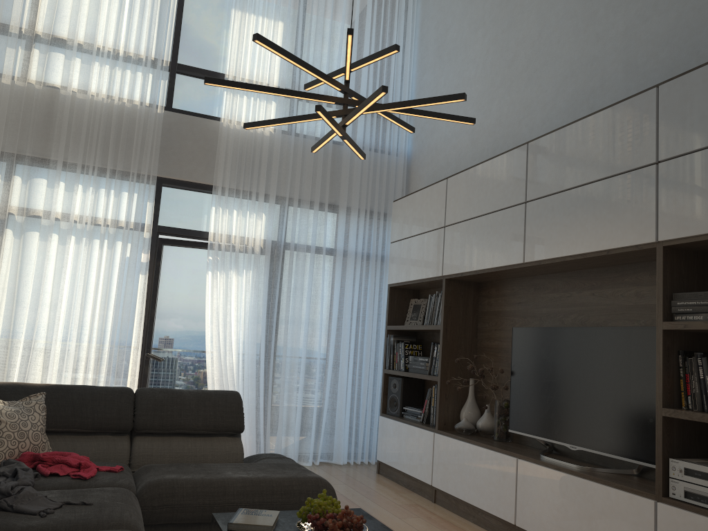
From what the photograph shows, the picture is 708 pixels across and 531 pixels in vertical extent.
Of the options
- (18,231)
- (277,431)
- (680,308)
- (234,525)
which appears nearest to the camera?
(234,525)

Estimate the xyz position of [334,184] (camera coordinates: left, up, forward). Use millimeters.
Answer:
(196, 800, 6090)

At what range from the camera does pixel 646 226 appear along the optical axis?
117 inches

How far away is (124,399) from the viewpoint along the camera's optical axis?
11.8 ft

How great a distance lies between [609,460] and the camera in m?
3.45

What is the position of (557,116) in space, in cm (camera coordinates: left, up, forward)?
(-140, 103, 423)

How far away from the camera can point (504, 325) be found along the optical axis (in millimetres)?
4494

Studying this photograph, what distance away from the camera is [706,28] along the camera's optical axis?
320 cm

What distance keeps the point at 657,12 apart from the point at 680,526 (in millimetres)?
2742

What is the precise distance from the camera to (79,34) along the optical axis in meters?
5.31

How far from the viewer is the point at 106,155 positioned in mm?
5283

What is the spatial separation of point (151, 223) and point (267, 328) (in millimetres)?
1375

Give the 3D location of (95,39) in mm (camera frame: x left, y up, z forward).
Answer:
(2200, 1923, 5222)

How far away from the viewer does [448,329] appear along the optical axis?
185 inches

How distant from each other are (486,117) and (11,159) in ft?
12.6

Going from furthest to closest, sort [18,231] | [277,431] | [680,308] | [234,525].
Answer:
[277,431], [18,231], [680,308], [234,525]

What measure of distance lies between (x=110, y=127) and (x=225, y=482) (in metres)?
3.56

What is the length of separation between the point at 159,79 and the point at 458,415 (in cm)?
381

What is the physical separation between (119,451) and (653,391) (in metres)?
2.85

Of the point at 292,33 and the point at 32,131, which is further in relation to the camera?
the point at 292,33

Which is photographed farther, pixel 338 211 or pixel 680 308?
pixel 338 211

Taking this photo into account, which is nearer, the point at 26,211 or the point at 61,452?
the point at 61,452

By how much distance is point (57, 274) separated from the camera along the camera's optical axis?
4914 mm
